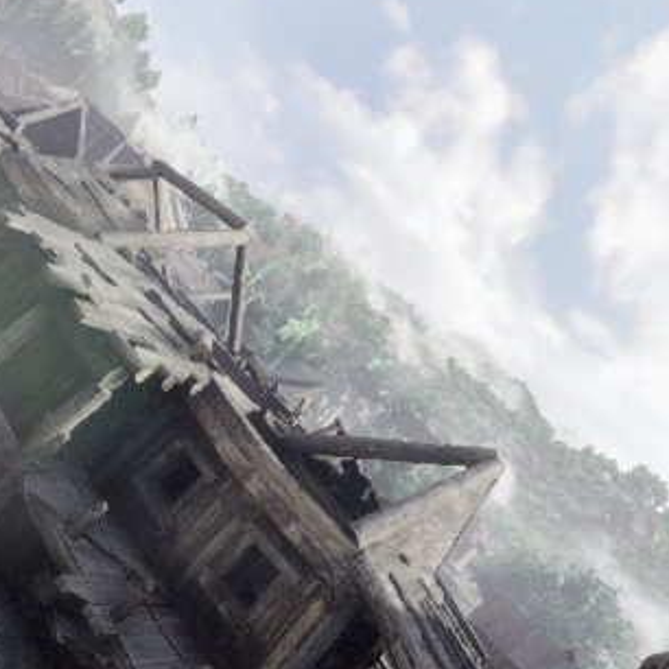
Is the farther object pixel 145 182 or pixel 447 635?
pixel 145 182

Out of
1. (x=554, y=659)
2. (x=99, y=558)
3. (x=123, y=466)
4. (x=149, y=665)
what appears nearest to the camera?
(x=149, y=665)

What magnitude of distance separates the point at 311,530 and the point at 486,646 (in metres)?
21.4

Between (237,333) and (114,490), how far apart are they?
996 cm

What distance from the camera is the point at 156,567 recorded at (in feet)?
41.8

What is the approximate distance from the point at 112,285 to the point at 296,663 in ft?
25.3

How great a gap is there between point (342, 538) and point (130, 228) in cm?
995

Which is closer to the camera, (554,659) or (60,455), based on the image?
(60,455)

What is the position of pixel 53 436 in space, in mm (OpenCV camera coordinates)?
(-4983, 1761, 11788)

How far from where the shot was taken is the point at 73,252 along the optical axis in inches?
537

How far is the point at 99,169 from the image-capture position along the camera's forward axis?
1970cm

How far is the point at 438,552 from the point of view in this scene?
18.0 meters

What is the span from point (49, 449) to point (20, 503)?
9.49 ft

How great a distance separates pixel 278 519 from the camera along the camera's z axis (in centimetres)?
1255

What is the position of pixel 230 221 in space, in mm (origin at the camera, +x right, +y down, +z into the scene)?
(-3229, -3406, 20431)

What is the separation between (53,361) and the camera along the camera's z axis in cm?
1500

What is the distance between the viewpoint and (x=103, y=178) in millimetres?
19328

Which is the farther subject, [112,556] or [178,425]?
[178,425]

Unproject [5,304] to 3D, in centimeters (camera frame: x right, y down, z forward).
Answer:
(-812, -74, 1609)

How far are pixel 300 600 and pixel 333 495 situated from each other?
4.16 m

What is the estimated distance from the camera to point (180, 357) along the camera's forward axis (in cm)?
1339

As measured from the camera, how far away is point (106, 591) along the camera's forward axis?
1074 centimetres

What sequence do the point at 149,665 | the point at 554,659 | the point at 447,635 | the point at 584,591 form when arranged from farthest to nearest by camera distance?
the point at 584,591
the point at 554,659
the point at 447,635
the point at 149,665
